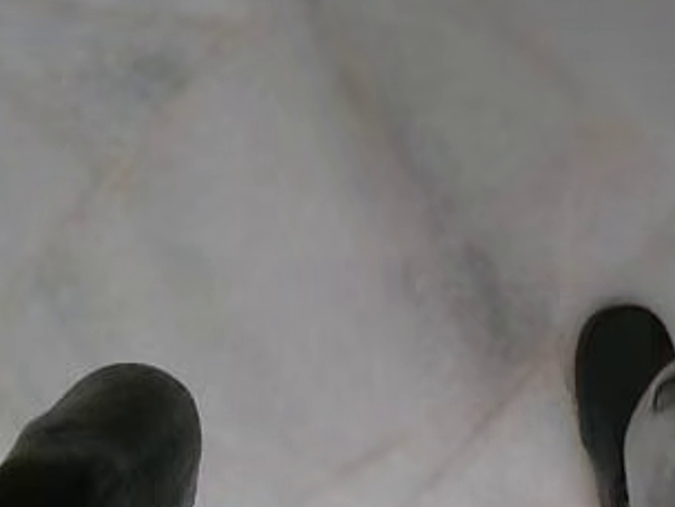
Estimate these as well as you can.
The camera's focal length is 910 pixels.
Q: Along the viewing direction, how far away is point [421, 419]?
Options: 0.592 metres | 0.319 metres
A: 0.592 metres
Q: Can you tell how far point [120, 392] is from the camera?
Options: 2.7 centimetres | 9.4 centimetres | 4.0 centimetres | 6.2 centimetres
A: 9.4 centimetres
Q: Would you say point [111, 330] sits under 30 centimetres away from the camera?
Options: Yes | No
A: No
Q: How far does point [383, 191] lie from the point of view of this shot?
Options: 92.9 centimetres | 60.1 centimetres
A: 60.1 centimetres
